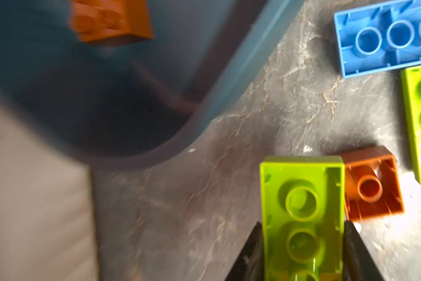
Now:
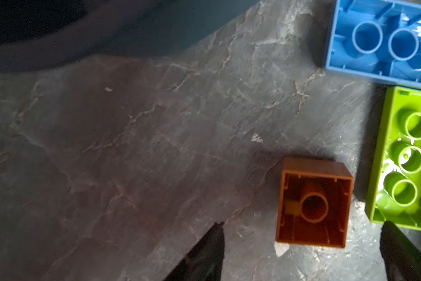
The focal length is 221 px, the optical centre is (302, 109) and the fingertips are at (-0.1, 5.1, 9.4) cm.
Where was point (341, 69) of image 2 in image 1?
[355, 75]
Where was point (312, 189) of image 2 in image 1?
[364, 174]
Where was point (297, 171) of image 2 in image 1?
[347, 164]
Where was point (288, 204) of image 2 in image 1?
[348, 192]
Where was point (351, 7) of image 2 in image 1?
[348, 20]
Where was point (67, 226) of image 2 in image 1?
[195, 257]
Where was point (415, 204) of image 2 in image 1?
out of view
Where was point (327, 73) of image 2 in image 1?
[346, 79]
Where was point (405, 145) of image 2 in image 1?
out of view
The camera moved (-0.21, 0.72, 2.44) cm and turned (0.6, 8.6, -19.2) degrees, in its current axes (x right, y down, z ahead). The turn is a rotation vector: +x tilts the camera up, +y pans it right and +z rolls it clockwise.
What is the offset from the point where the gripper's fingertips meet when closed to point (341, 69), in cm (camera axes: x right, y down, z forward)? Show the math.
In image 1: (355, 75)
Lens distortion: small
Corrected for the turn = (355, 75) rotated by (-0.6, -8.6, 19.2) degrees = (329, 92)
Parallax in y = 92 - 69 = 23 px
Pixels from centre = 92 - 109 = -17 px
Depth = (focal length × move down - pixels from centre × move ahead) / parallax = (221 × 0.72 - (-17) × 2.44) / 23 = (159.12 - (-41.48)) / 23 = 200.6 / 23 = 8.7 cm
Right of the camera ≈ 1.5 cm
Down from the camera ≈ -1.4 cm
From the fingertips = (right, down, depth) - fingertips = (1.5, -1.4, 8.7) - (-0.1, 5.1, 9.4) = (1.6, -6.5, -0.7) cm
Is that point where the fingertips would close? no
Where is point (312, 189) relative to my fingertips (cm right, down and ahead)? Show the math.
In image 1: (364, 174)
Lens distortion: small
Corrected for the turn = (364, 174) rotated by (-0.6, -8.6, 19.2) degrees = (306, 186)
Parallax in x = 306 - 312 = -6 px, too small to triangulate
Depth by eye ≈ 10.0 cm
Right of the camera ≈ 0.5 cm
Down from the camera ≈ 3.4 cm
From the fingertips = (right, down, depth) - fingertips = (0.5, 3.4, 10.0) - (-0.1, 5.1, 9.4) = (0.6, -1.7, 0.6) cm
Is that point where the fingertips would close? maybe
